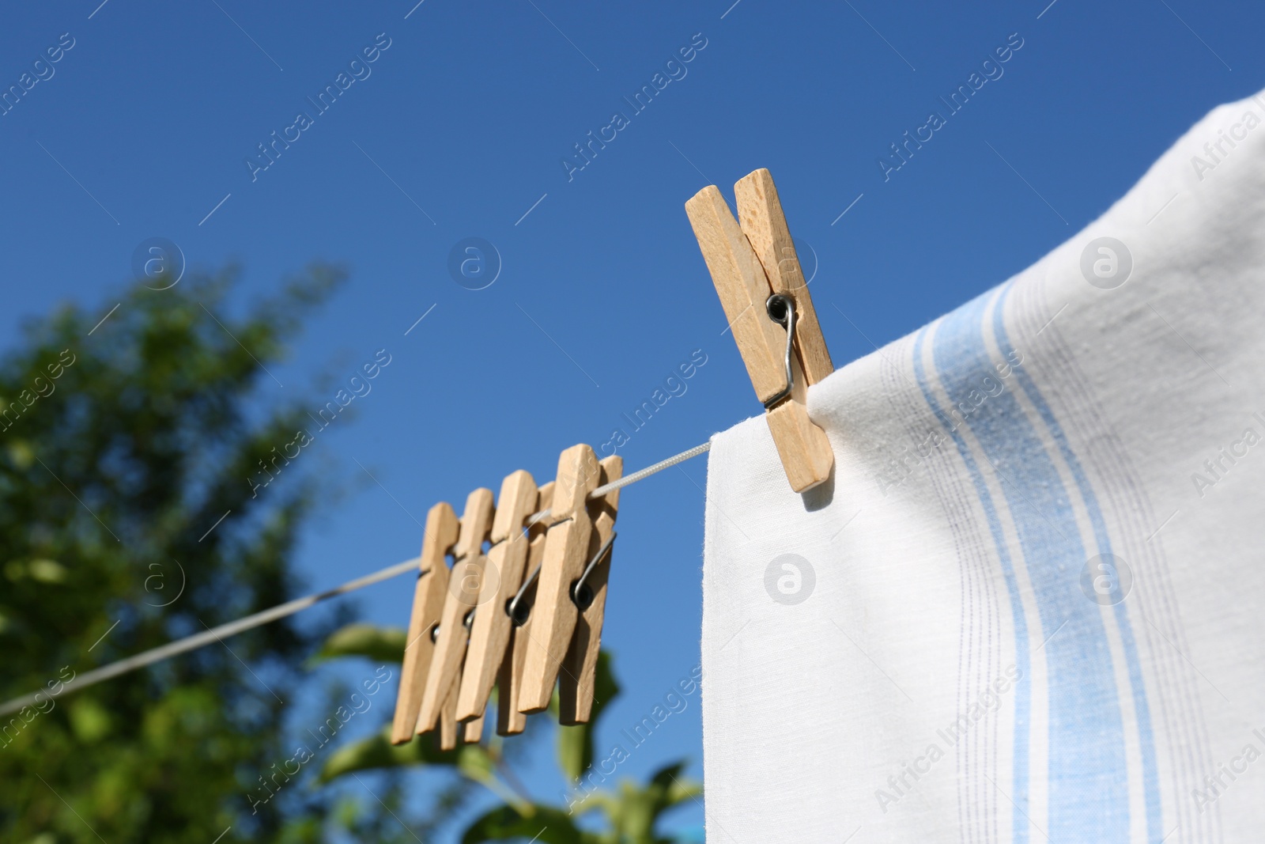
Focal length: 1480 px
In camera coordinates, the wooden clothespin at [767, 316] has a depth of 0.31 m.
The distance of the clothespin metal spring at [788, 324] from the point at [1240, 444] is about 0.10 m.
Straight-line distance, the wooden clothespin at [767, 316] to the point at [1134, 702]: 0.11 m.
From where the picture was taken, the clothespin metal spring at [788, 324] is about 0.31 m away.
